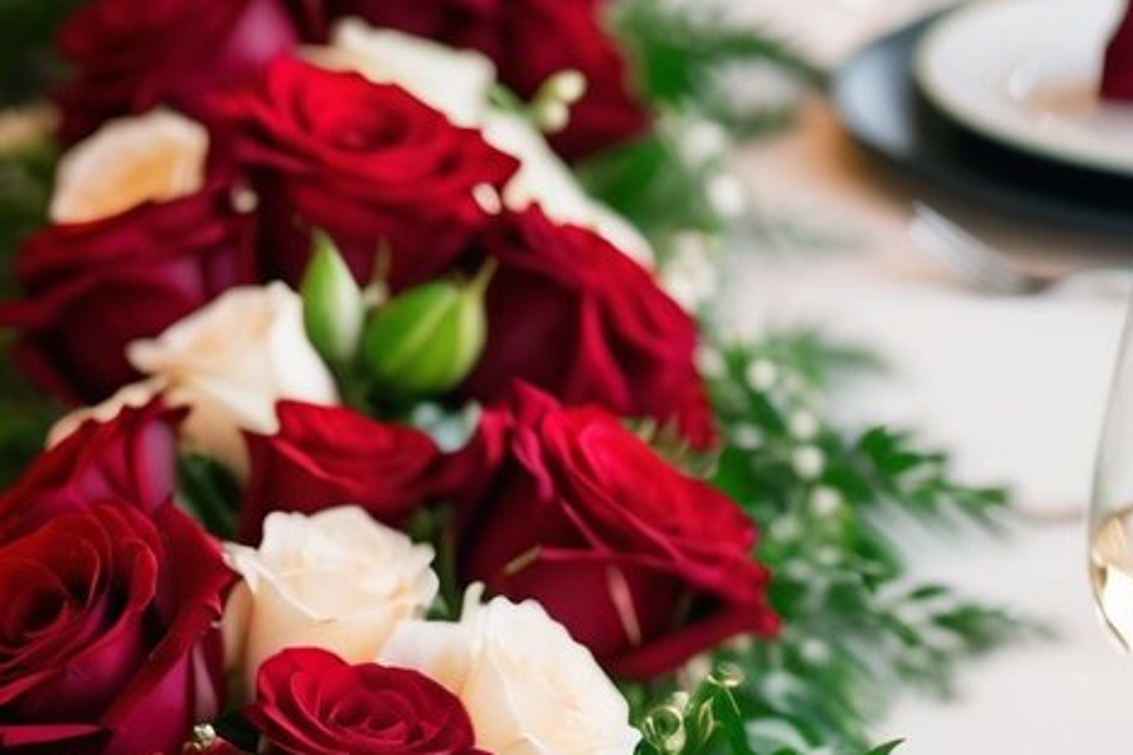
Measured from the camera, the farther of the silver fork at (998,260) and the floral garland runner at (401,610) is the silver fork.
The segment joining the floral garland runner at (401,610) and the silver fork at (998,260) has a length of 59 centimetres.
